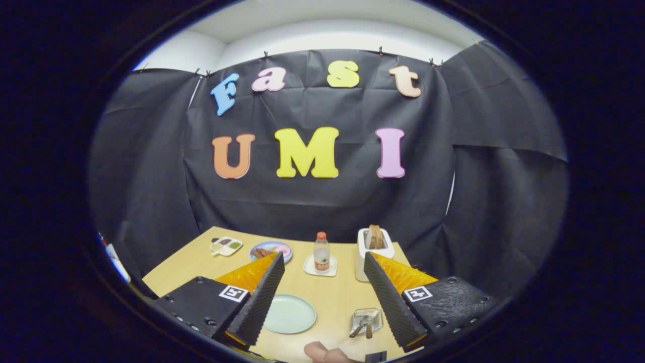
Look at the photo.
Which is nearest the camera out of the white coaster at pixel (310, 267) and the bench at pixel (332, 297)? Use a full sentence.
In this photo, of the white coaster at pixel (310, 267) and the bench at pixel (332, 297), the one closer to the camera is the bench.
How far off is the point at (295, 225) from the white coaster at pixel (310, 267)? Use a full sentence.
distance from the white coaster at pixel (310, 267) to the point at (295, 225) is roughly 392 mm
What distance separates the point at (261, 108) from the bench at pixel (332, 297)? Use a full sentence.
The distance separating the point at (261, 108) and the bench at pixel (332, 297) is roughly 1142 mm.
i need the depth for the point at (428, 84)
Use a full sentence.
From where the picture was taken, the point at (428, 84) is about 673 mm away.
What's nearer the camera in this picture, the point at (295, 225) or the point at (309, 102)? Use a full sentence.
From the camera's viewpoint, the closer of the point at (295, 225) and the point at (309, 102) is the point at (309, 102).
